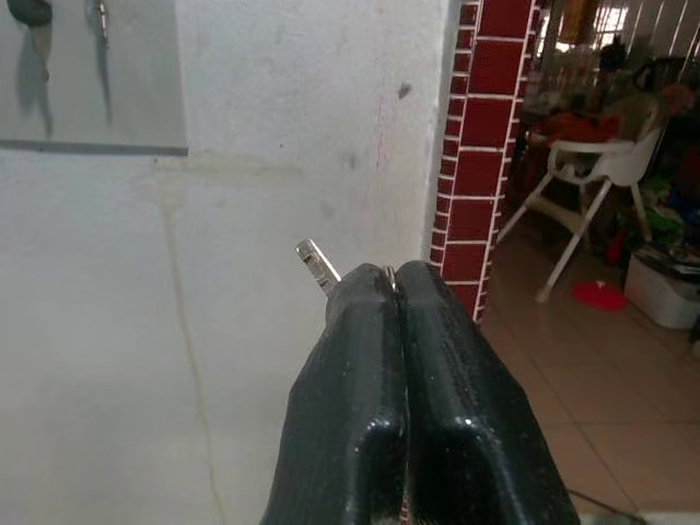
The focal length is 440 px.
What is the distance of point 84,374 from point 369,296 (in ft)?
1.993

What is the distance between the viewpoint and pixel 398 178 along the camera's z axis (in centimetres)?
47.0

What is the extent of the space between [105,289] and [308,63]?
341mm

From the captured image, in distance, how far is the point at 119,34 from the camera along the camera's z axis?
398mm

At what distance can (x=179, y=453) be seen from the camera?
2.056 ft

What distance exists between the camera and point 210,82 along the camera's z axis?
1.388ft

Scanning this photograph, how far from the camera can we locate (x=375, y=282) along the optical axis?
0.084 m

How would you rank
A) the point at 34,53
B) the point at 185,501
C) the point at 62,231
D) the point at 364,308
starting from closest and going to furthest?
the point at 364,308 → the point at 34,53 → the point at 62,231 → the point at 185,501

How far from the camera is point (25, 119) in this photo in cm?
42.6

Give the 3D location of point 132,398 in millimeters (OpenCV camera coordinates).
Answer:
(-284, 181, 582)

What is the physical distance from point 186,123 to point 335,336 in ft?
1.399

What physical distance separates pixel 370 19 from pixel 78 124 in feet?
0.976

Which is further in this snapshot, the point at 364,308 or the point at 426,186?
the point at 426,186

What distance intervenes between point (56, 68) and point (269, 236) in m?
0.251

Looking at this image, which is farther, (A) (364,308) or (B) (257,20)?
(B) (257,20)

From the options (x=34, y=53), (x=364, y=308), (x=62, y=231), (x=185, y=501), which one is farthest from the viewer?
(x=185, y=501)

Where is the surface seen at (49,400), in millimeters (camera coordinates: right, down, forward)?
(-390, 182, 578)

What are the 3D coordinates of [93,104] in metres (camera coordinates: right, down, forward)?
(-0.245, -0.149, 0.423)

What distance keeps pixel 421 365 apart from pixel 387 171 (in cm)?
41.8

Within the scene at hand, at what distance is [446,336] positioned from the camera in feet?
0.222

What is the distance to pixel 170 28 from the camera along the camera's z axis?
40.1cm

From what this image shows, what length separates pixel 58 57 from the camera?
0.403 m

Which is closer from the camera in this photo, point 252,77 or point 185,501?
point 252,77
